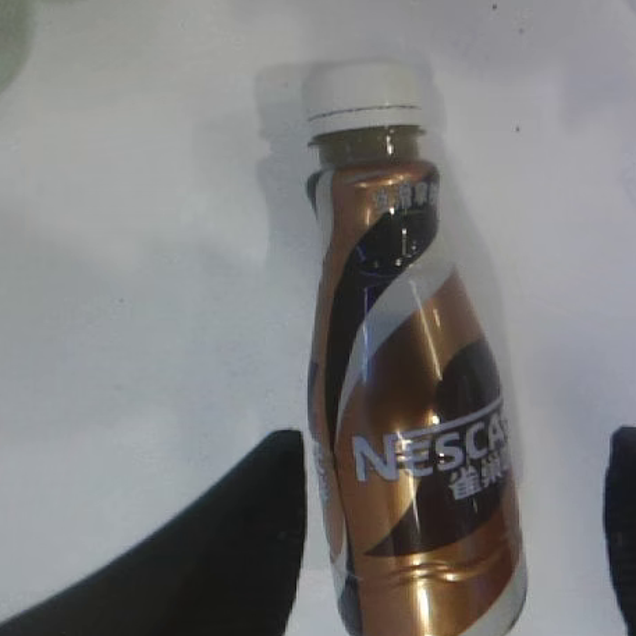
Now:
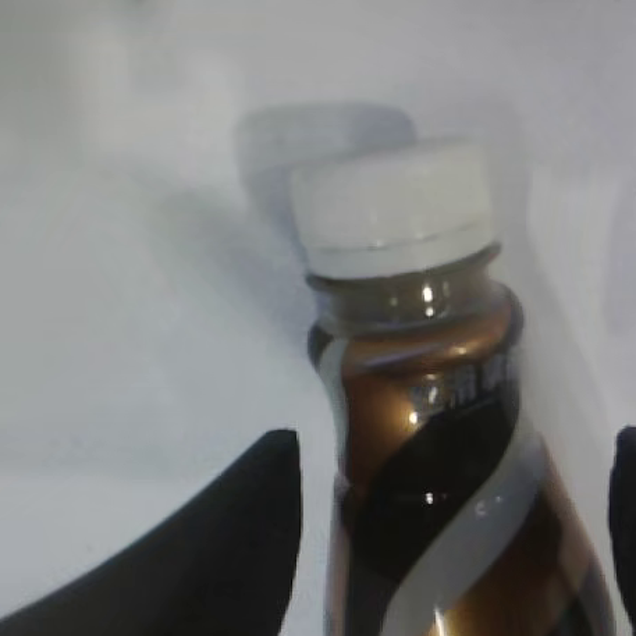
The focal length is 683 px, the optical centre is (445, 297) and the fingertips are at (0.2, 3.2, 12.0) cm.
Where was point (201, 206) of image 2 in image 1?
[230, 126]
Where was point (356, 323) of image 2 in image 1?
[339, 162]
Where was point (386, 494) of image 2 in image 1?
[357, 262]
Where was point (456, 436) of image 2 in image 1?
[399, 227]
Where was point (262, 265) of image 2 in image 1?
[265, 169]
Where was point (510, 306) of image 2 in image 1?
[430, 162]
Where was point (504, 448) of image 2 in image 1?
[427, 241]
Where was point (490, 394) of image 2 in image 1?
[419, 208]
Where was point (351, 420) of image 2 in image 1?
[335, 218]
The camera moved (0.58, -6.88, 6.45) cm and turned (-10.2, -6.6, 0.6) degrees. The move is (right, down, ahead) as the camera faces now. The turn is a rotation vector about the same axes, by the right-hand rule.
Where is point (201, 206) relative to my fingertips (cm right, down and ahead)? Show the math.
Same point in image 1: (230, 126)
Lens distortion: small
Corrected for the turn = (230, 126) rotated by (10.2, 6.6, -0.6) degrees = (301, -1)
Shift in y = -1 - 206 = -207 px
Pixels from centre = -1 - 297 = -298 px
Depth = (focal length × move down - pixels from centre × move ahead) / shift = (683 × (-6.88) - (-298) × 6.45) / (-207) = (-4699.04 - (-1922.1)) / (-207) = -2776.94 / (-207) = 13.4 cm
Right of the camera = (x - centre x) × depth / focal length = (201 - 445) × 13.4 / 683 = -4.8 cm
Down from the camera = (y - centre y) × depth / focal length = (206 - 297) × 13.4 / 683 = -1.8 cm
Offset = (right, down, depth) - fingertips = (-4.8, -1.8, 13.4) - (0.2, 3.2, 12.0) = (-5.0, -5.0, 1.4) cm
Is that point where the fingertips would close? no
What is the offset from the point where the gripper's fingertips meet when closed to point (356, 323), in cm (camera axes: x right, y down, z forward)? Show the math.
Same point in image 1: (339, 162)
Lens distortion: small
Corrected for the turn = (339, 162) rotated by (10.2, 6.6, -0.6) degrees = (413, 33)
Shift in y = 33 - 323 = -290 px
Pixels from centre = 33 - 297 = -264 px
Depth = (focal length × move down - pixels from centre × move ahead) / shift = (683 × (-6.88) - (-264) × 6.45) / (-290) = (-4699.04 - (-1702.8)) / (-290) = -2996.24 / (-290) = 10.3 cm
Right of the camera = (x - centre x) × depth / focal length = (356 - 445) × 10.3 / 683 = -1.3 cm
Down from the camera = (y - centre y) × depth / focal length = (323 - 297) × 10.3 / 683 = 0.4 cm
Offset = (right, down, depth) - fingertips = (-1.3, 0.4, 10.3) - (0.2, 3.2, 12.0) = (-1.5, -2.8, -1.7) cm
Is that point where the fingertips would close? no
